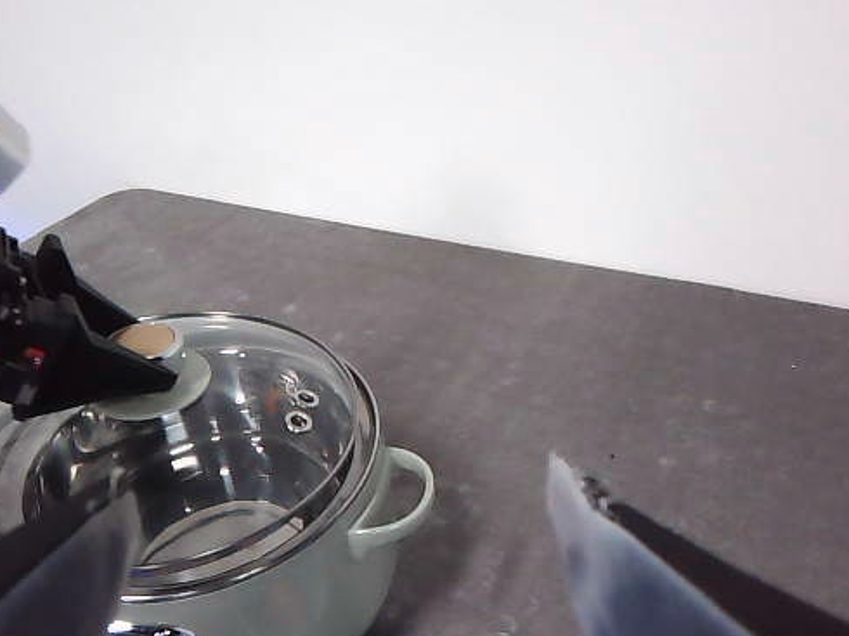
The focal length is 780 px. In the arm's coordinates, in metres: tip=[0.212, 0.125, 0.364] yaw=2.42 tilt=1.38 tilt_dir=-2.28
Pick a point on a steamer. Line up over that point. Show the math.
Steamer: pixel (302, 621)
Spot straight below the gripper: below the image
Error right in the image ≈ -0.035 m
Error up in the image ≈ 0.178 m
Image right, in the arm's axes = (cos(yaw), sin(yaw)) = (cos(2.42), sin(2.42)) = (-0.751, 0.661)
Image up, in the arm's axes = (-sin(yaw), cos(yaw)) = (-0.661, -0.751)
Move = error right × image right + error up × image up = -0.035 × (-0.751, 0.661) + 0.178 × (-0.661, -0.751) = (-0.091, -0.157) m
Goal = tip + move = (0.212, 0.125) + (-0.091, -0.157) = (0.121, -0.032) m
Distance to move = √((-0.091)² + (-0.157)²) = 0.181 m
Lined up already (within 0.02 m)? 0.181 ≥ 0.02, so no
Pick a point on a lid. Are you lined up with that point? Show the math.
Lid: pixel (248, 421)
Spot straight below the gripper: below the image
Error right in the image ≈ -0.081 m
Error up in the image ≈ 0.337 m
Image right, in the arm's axes = (cos(yaw), sin(yaw)) = (cos(2.42), sin(2.42)) = (-0.751, 0.661)
Image up, in the arm's axes = (-sin(yaw), cos(yaw)) = (-0.661, -0.751)
Move = error right × image right + error up × image up = -0.081 × (-0.751, 0.661) + 0.337 × (-0.661, -0.751) = (-0.162, -0.307) m
Goal = tip + move = (0.212, 0.125) + (-0.162, -0.307) = (0.050, -0.182) m
Distance to move = √((-0.162)² + (-0.307)²) = 0.347 m
Lined up (within 0.02 m)? 0.347 ≥ 0.02, so no
